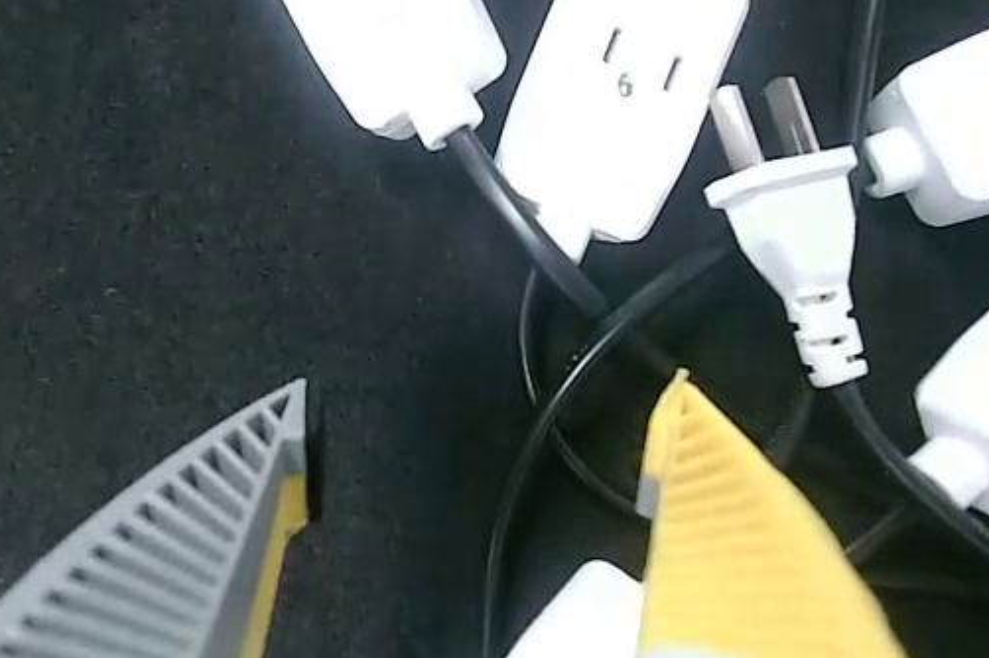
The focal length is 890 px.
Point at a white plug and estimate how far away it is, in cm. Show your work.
Pixel: (942, 134)
Opposite edges: (939, 54), (939, 225)
Size in pixels = 225 - 54 = 171 px
Real size ≈ 3.0 cm
Depth = focal length * real size / size in pixels = 890 * 3.0 / 171 = 15.6 cm
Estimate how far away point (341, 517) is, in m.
0.161
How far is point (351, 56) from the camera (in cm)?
15.7
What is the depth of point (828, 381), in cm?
14.8
